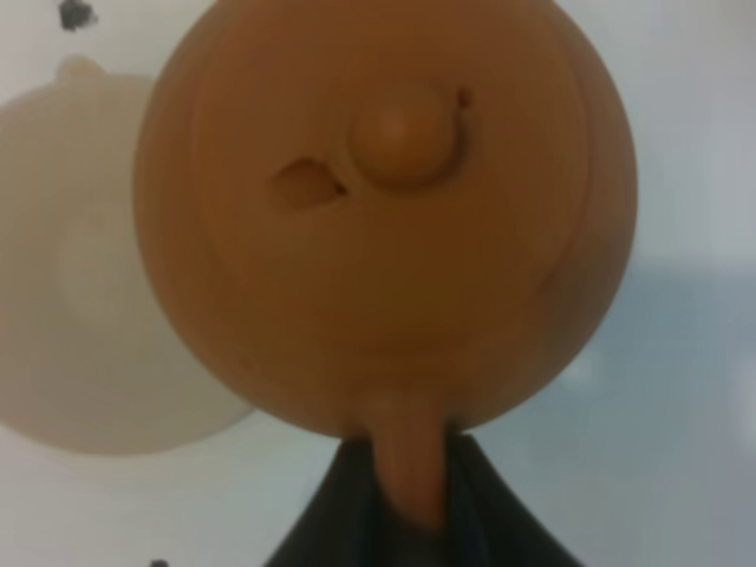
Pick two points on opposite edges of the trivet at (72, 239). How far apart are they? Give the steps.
Actual span ≈ 11.0 cm
Edge pixels: (28, 93), (137, 453)
Span in pixels = sqrt((137 - 28)^2 + (453 - 93)^2) = 376 px
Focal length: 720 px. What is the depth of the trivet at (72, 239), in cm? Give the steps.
Depth = focal length * actual span / span in pixels = 720 * 11.0 / 376 = 21.1 cm
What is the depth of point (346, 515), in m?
0.091
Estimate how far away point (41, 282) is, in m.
0.213
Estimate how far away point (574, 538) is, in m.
0.251
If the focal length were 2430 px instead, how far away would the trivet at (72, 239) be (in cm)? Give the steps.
Depth = focal length * actual span / span in pixels = 2430 * 11.0 / 376 = 71.1 cm
